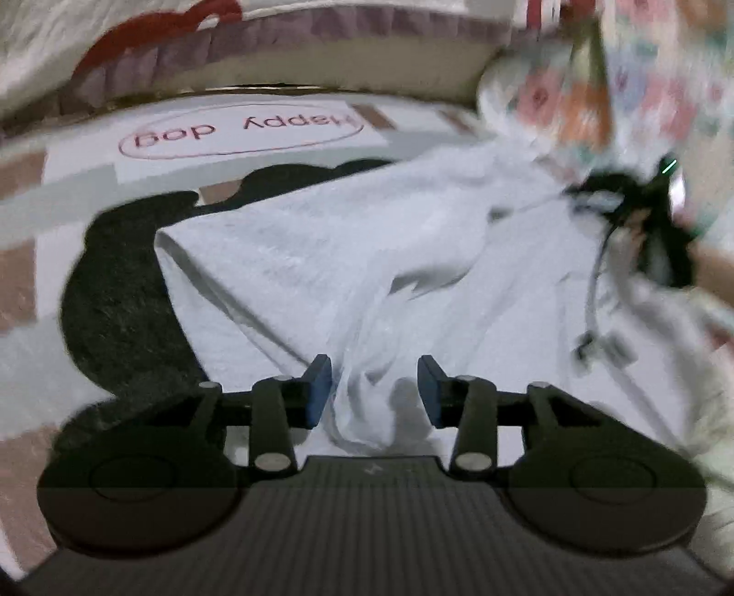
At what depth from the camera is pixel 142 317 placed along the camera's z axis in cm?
15.7

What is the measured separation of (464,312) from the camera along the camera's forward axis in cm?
23.6

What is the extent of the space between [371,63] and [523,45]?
0.328 m

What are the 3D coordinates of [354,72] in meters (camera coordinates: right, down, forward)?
(-0.022, -0.305, 0.423)

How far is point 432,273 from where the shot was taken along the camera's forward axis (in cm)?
23.3

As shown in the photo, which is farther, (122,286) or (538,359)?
(538,359)

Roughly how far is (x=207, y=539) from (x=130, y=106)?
15.53 inches

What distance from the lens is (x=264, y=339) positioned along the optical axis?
0.169m

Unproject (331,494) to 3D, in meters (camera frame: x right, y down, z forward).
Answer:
(-0.007, 0.036, 0.051)

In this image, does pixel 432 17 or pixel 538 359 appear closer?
pixel 538 359

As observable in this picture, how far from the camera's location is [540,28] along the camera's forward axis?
440 mm

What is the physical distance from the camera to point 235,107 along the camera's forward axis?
1.035 ft

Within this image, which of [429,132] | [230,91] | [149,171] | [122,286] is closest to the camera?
[122,286]

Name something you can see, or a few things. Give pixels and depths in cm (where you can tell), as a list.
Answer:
- patchwork bedspread (55, 294)
- white garment (349, 257)
- oval label (241, 134): 28.7 cm

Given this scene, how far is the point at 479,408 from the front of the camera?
0.082 metres

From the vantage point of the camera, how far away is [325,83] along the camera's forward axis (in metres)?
0.417

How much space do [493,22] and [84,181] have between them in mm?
600

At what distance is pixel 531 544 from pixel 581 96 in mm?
895
